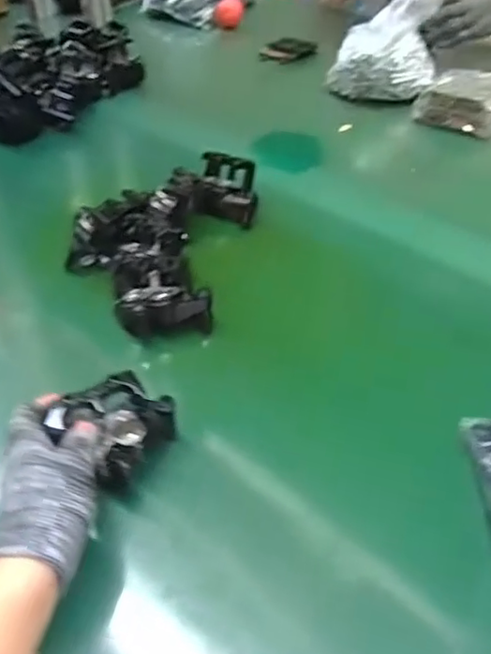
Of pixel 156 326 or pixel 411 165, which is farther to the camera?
pixel 411 165

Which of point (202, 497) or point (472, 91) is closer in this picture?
point (472, 91)

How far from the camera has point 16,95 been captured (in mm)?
900

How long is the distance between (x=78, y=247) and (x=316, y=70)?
0.63 metres

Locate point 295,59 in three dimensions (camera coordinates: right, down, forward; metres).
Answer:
(0.087, -0.479, 1.095)

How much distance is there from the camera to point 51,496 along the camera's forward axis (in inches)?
15.06

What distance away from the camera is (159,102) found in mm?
1049

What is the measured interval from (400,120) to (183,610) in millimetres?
879

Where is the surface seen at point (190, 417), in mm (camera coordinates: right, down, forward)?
(-95, 154, 1021)

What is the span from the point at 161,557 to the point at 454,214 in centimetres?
75.4

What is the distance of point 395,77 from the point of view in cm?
95.2

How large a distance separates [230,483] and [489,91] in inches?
29.05

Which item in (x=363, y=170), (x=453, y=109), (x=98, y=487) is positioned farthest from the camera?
(x=363, y=170)

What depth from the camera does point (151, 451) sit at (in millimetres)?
502

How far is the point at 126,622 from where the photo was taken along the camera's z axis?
1.00 meters

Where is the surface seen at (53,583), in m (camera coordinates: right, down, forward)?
(-0.123, 0.164, 0.375)

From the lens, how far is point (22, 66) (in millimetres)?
994

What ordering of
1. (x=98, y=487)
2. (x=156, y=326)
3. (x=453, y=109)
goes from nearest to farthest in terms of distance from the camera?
(x=98, y=487)
(x=156, y=326)
(x=453, y=109)

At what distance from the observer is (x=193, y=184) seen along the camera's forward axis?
2.419 ft

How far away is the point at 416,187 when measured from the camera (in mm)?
1016

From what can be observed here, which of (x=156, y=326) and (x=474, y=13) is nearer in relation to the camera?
(x=156, y=326)

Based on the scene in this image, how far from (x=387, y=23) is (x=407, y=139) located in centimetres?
17.2

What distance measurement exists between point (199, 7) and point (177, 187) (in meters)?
0.71
